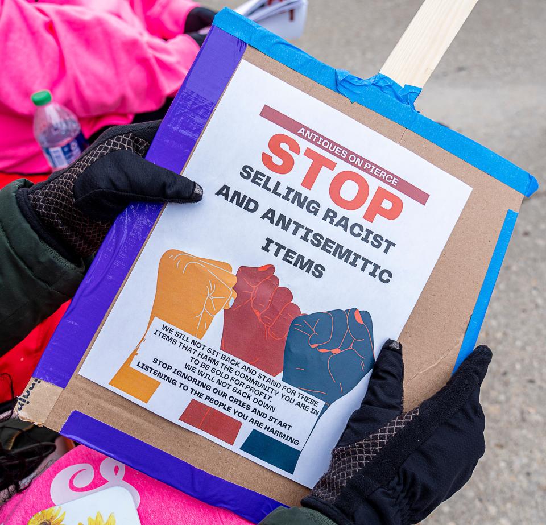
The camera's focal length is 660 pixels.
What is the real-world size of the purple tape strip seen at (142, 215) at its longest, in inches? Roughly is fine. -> Maybe 13 inches.
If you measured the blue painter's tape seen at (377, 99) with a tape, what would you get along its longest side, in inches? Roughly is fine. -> My estimate is 12 inches.
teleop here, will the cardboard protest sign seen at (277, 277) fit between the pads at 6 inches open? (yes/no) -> No.
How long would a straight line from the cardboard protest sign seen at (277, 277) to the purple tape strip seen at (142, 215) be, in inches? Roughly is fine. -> roughly 5 inches
